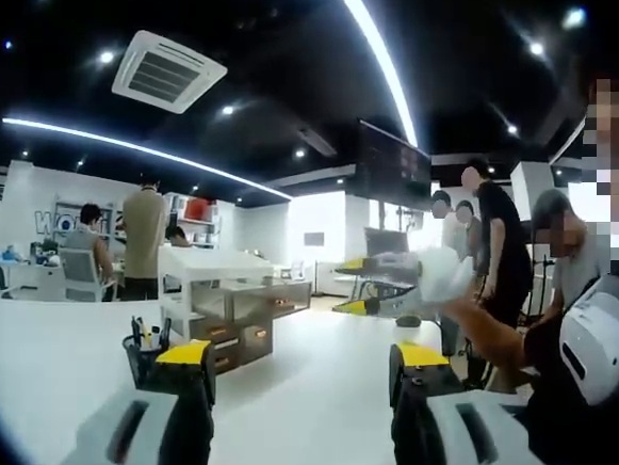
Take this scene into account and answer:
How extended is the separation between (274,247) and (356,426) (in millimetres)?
5451

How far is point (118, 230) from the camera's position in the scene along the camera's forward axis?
3.328 meters

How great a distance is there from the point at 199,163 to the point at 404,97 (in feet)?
11.753

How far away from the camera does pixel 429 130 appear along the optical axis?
276.7 centimetres

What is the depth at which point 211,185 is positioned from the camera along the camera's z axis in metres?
5.048

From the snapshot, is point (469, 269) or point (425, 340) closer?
point (469, 269)

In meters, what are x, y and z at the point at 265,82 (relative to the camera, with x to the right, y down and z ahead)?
(-0.491, -1.748, 2.164)

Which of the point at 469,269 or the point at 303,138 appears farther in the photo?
the point at 303,138

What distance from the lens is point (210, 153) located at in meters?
3.728

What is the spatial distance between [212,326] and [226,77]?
2634 millimetres

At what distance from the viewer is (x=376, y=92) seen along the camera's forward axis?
7.474ft

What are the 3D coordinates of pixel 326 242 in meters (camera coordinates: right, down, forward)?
(0.401, 0.238, 5.281)

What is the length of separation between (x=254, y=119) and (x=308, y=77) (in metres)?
1.133

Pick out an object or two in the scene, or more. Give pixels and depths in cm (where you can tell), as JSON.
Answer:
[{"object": "white desk organizer", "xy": [237, 307], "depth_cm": 28.9}, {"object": "office chair", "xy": [83, 272]}, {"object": "black mesh pen holder", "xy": [145, 354]}]

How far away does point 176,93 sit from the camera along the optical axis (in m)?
1.541

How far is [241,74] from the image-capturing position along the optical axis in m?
1.967

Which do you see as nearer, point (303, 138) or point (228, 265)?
point (228, 265)

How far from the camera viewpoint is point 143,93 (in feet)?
4.537
